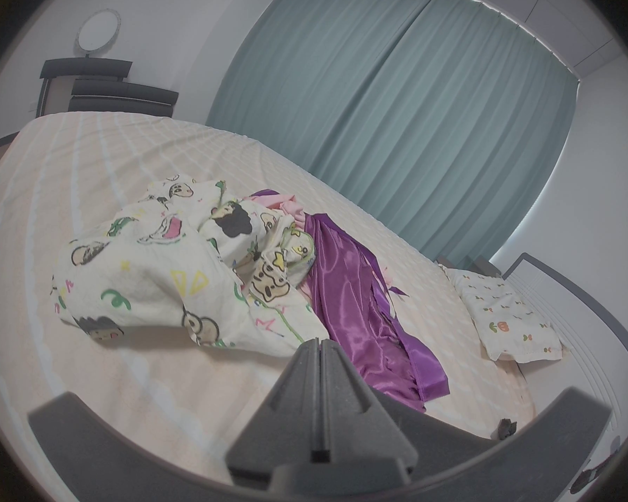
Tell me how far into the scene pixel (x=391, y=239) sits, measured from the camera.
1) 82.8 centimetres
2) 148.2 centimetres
1
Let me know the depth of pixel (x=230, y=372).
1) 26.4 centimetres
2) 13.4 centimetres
2
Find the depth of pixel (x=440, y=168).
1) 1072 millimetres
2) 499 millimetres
1
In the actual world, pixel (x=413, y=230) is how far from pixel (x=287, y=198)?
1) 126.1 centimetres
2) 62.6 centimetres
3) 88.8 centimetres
1
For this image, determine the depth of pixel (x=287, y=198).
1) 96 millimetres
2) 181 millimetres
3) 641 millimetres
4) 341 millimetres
4
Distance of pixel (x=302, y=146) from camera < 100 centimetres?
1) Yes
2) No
2
